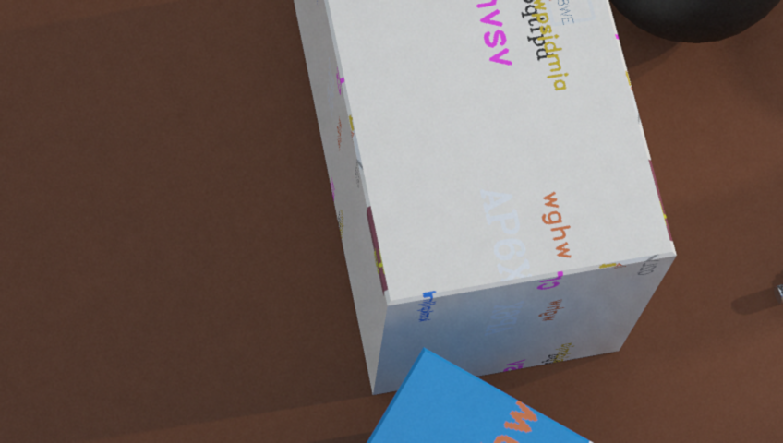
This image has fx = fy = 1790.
**Camera-to-surface at (591, 387) range?
(a) 18.1 inches
(b) 2.6 inches
(c) 9.4 inches
(d) 4.9 inches**
(a) 18.1 inches

**Give the 3D distance separating the surface at (454, 131) and the surface at (591, 387).
(a) 2.2 inches
(b) 3.7 inches
(c) 1.3 inches
(d) 0.8 inches**
(b) 3.7 inches

**What's the depth of the surface at (62, 100) in this frame?
(a) 18.9 inches
(b) 48.4 inches
(c) 77.5 inches
(d) 30.3 inches**
(a) 18.9 inches

**Which one is more distant from the lens: the surface at (316, 93) or the surface at (449, 66)?
(a) the surface at (449, 66)
(b) the surface at (316, 93)**
(b) the surface at (316, 93)

